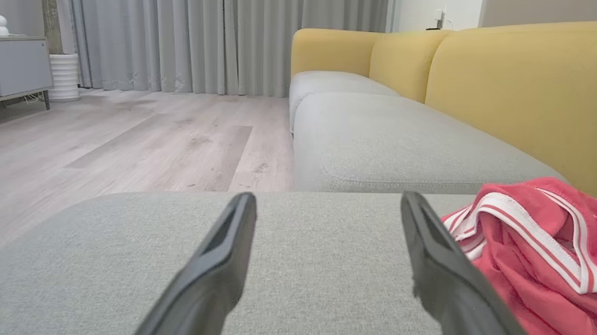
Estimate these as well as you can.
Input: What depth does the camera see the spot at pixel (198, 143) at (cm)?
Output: 206 cm
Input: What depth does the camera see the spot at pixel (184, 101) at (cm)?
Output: 332 cm
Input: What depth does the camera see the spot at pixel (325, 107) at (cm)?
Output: 129 cm
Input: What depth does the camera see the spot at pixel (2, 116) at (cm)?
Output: 247 cm
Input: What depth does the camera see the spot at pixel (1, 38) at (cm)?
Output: 221 cm
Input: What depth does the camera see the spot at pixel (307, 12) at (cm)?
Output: 360 cm
